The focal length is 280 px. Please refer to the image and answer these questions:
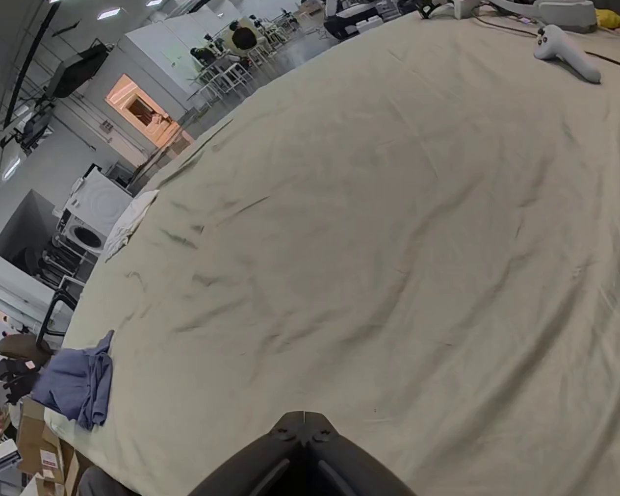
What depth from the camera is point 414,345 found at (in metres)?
0.159

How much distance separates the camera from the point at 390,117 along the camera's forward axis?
1.080 feet

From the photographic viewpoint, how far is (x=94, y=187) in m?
2.225

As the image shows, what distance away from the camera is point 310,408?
0.170 m

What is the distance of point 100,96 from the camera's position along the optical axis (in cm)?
534.3

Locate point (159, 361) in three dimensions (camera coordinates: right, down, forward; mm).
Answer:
(-190, 136, 296)

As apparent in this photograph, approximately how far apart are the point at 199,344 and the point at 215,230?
0.601 feet

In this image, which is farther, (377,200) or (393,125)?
(393,125)

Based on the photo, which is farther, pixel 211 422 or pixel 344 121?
pixel 344 121

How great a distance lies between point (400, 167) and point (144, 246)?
58.6cm

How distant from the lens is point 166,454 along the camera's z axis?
0.675 ft

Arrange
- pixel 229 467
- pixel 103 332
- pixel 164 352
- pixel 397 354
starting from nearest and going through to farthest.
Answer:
pixel 229 467 → pixel 397 354 → pixel 164 352 → pixel 103 332

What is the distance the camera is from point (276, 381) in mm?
196

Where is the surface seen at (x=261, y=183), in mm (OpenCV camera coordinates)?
(-70, -95, 401)

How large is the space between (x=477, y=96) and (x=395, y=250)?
0.241m

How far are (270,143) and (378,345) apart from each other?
0.419 meters

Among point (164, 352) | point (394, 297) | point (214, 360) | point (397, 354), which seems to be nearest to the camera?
point (397, 354)

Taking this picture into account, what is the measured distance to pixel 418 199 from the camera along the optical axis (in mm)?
227

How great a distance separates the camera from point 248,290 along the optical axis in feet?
0.906

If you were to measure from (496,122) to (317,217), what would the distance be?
0.713 ft

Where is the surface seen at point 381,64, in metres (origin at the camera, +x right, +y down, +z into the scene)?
(0.138, -0.368, 0.471)

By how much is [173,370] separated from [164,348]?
0.045m

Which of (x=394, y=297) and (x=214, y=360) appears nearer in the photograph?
(x=394, y=297)
